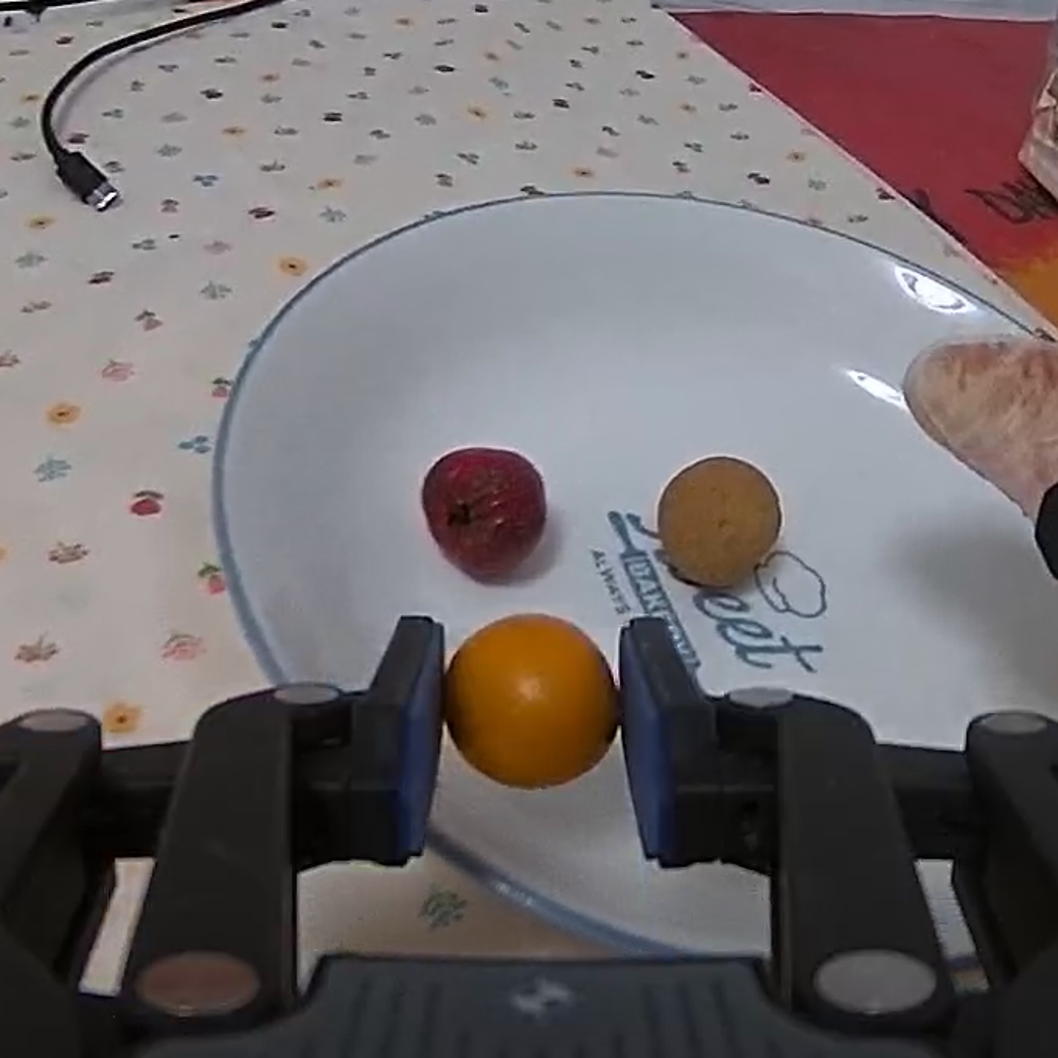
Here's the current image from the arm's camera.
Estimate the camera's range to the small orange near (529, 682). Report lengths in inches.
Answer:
Approximately 5.4 inches.
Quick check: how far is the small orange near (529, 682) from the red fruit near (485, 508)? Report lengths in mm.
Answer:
About 88 millimetres.
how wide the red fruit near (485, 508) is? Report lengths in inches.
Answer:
About 0.9 inches, judging by the image.
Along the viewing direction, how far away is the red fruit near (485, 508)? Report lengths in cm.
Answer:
Roughly 22.3 centimetres.
